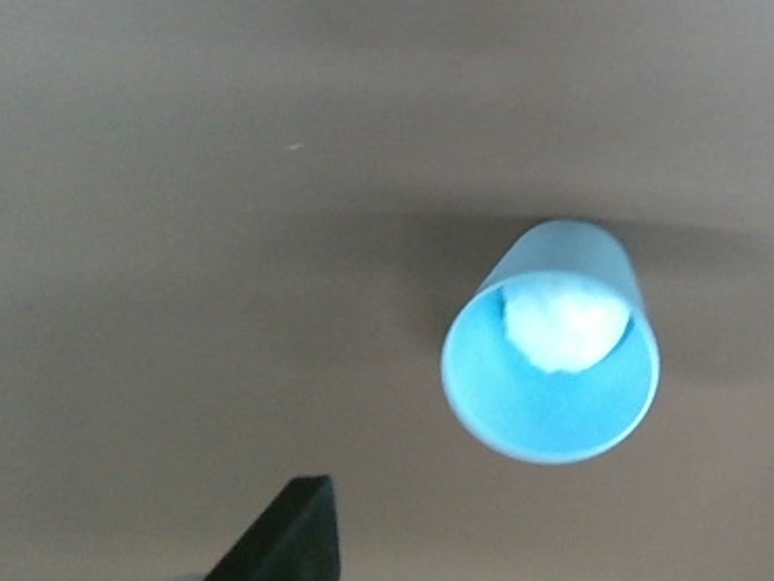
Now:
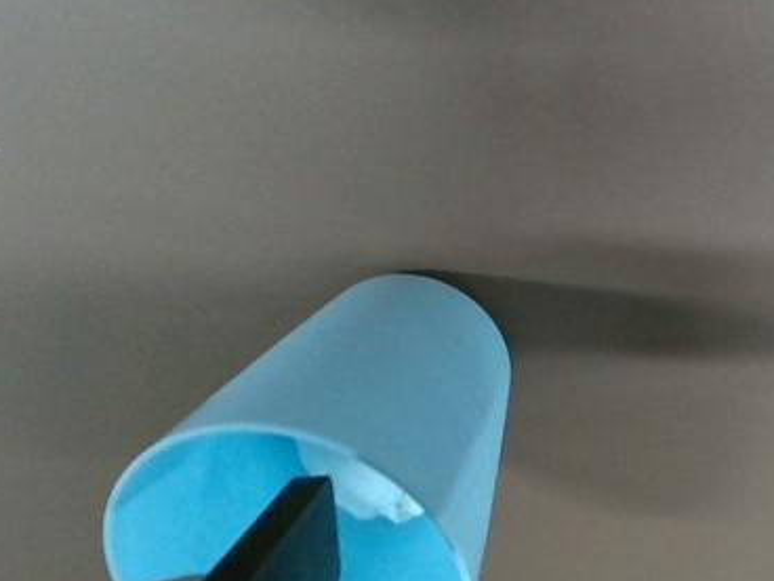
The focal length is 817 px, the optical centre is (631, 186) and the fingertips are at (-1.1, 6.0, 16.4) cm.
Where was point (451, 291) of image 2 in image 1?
[593, 227]
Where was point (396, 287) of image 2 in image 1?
[560, 223]
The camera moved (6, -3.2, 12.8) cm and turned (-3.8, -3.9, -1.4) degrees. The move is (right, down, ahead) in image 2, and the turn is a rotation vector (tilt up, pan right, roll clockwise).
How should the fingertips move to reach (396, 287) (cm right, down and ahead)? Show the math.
Same point in image 1: (560, 223)
Lens distortion: small
Without the rotation = (560, 223) rotated by (3.8, 3.9, 1.4) degrees = (616, 168)
Parallax in x = 616 - 396 = 220 px
Pixels from centre = 616 - 631 = -15 px
Depth = (focal length * move right - pixels from centre * move ahead) / parallax = (817 * 6 - (-15) * 12.8) / 220 = (4902 - (-192)) / 220 = 5094 / 220 = 23.2 cm
Right of the camera = (x - centre x) * depth / focal length = (396 - 631) * 23.2 / 817 = -6.7 cm
Down from the camera = (y - centre y) * depth / focal length = (287 - 186) * 23.2 / 817 = 2.9 cm
Offset = (right, down, depth) - fingertips = (-6.7, 2.9, 23.2) - (-1.1, 6.0, 16.4) = (-5.6, -3.1, 6.8) cm
Between the fingers? no
